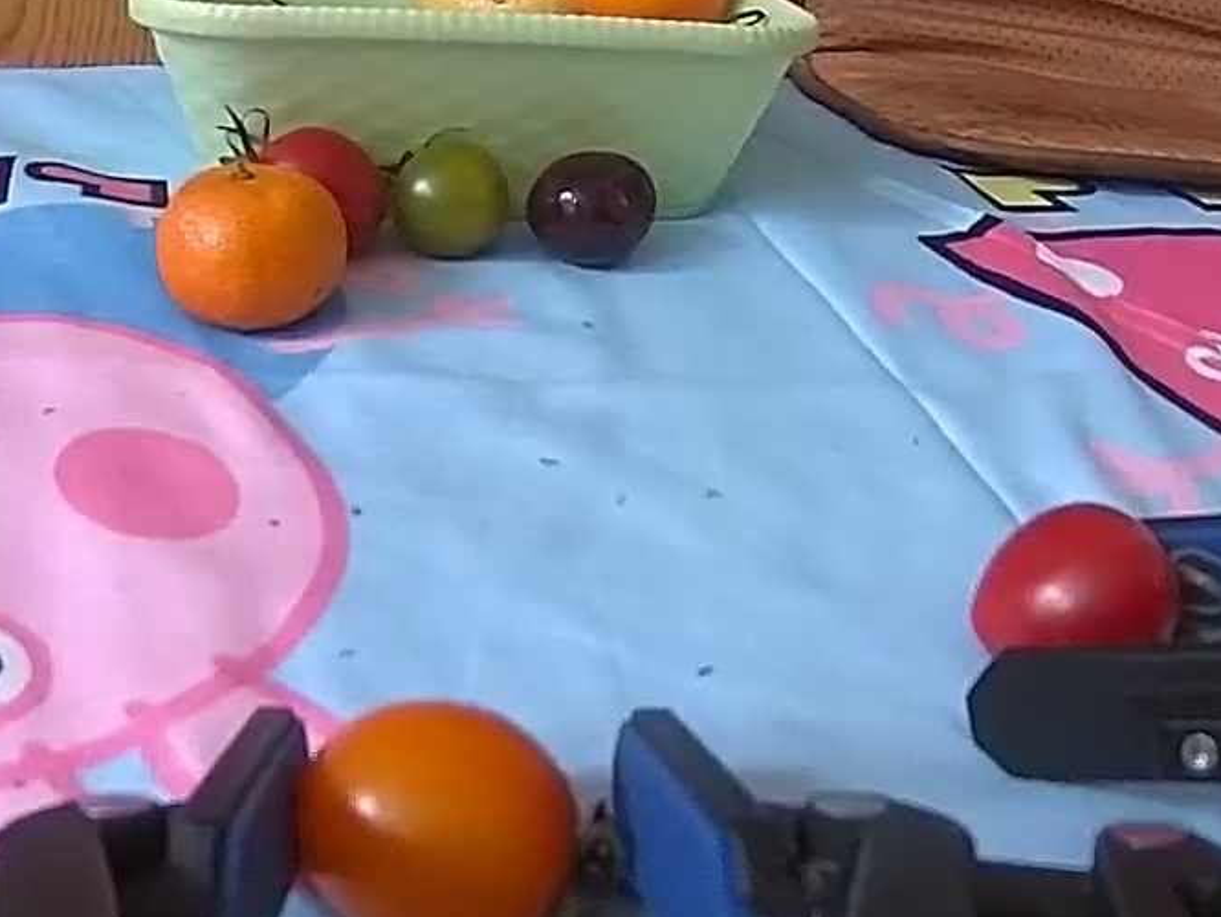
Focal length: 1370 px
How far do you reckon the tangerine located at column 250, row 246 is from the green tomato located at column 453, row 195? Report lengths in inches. 2.4 in or so.
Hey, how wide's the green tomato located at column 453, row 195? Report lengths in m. Maybe 0.027 m.
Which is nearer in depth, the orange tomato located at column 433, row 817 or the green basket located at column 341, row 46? The nearer one is the orange tomato.
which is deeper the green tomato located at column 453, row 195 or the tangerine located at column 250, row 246 The green tomato lies farther out.
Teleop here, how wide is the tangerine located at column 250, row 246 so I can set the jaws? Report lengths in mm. It's about 38 mm across.
